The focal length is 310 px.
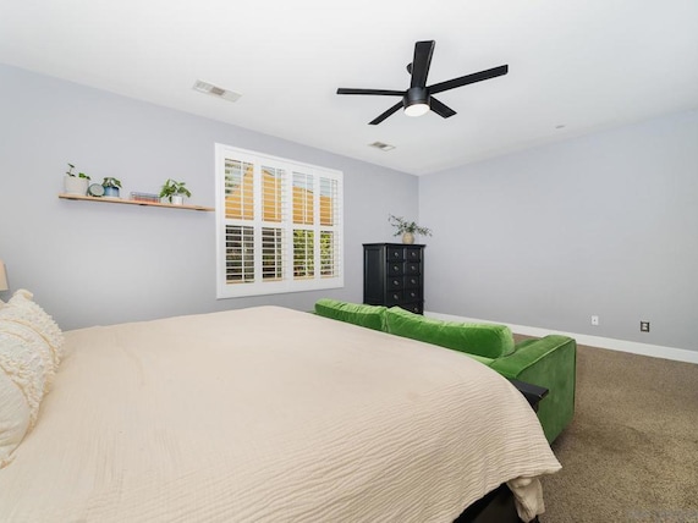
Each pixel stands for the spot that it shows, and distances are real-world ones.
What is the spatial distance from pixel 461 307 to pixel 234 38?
493 cm

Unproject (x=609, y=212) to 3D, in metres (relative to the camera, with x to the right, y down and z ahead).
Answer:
(3.22, -0.61, 4.06)

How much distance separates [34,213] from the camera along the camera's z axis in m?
2.48

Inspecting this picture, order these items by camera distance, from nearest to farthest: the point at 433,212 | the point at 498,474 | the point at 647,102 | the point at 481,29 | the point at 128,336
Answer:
the point at 498,474, the point at 128,336, the point at 481,29, the point at 647,102, the point at 433,212

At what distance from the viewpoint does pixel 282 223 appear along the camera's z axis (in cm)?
411

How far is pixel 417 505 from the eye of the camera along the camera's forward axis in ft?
2.85

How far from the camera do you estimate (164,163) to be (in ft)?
10.3

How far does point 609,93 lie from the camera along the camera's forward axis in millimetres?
3121

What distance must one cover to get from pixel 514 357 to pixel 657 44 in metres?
2.67

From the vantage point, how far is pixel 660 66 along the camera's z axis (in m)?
2.71

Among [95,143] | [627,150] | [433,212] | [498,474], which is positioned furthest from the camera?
[433,212]

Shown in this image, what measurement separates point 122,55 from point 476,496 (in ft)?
11.4

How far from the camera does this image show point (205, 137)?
3.42 meters

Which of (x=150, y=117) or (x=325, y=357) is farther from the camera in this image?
(x=150, y=117)

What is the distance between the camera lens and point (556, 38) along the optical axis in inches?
91.1

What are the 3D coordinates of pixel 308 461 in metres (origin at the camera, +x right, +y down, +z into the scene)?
(-0.09, 0.46, 0.71)

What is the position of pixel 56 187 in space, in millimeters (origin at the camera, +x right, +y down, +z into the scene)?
(-2541, -641, 2565)

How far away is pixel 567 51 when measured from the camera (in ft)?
8.09

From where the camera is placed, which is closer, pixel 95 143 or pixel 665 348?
pixel 95 143

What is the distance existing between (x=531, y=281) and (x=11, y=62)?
6.16 metres

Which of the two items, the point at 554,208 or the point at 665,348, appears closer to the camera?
the point at 665,348

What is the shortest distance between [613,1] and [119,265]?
4.27 meters

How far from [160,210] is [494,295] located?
482cm
